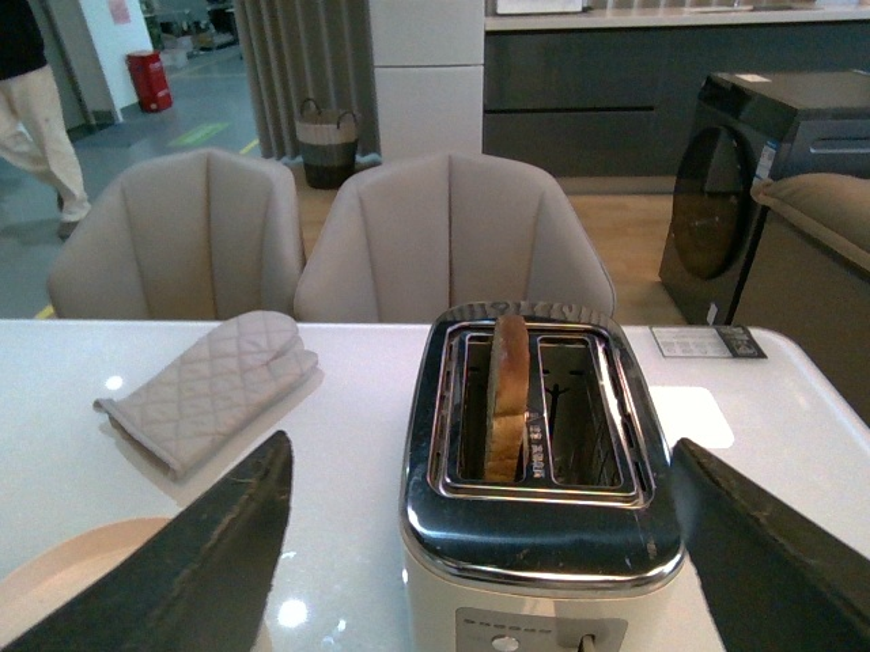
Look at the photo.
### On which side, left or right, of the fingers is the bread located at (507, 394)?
Pretty sure it's right.

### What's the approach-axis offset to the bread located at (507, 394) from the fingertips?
178 millimetres along the approach axis.

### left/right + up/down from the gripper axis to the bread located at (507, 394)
The gripper should go 33 millimetres to the right and 119 millimetres down.

